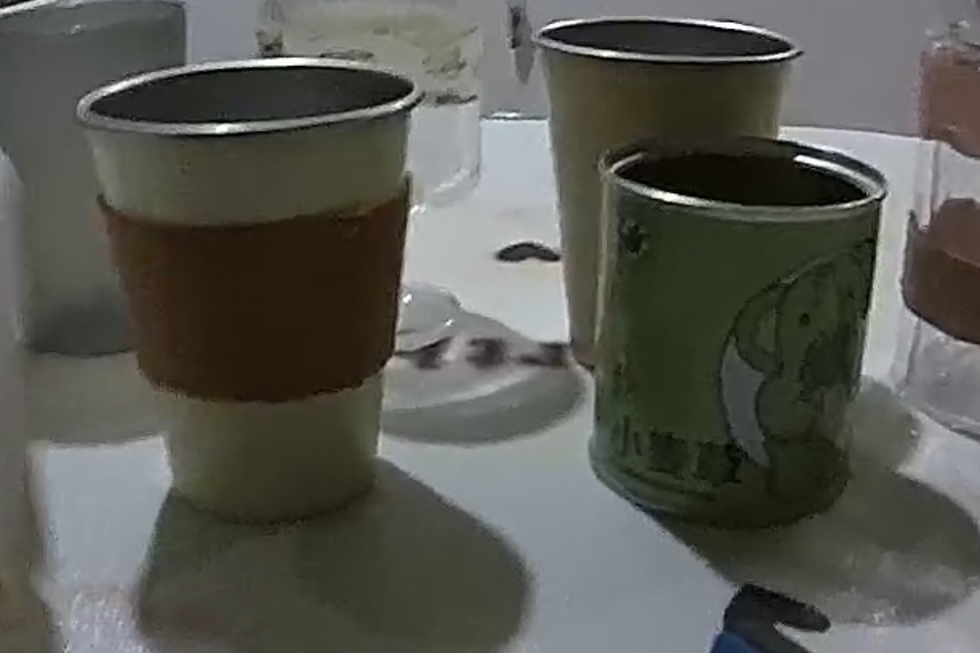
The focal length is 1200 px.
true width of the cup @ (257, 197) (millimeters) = 66
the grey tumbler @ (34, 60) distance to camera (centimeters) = 36
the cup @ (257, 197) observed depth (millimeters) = 258
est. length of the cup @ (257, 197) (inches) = 5
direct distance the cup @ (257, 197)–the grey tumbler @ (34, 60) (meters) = 0.14
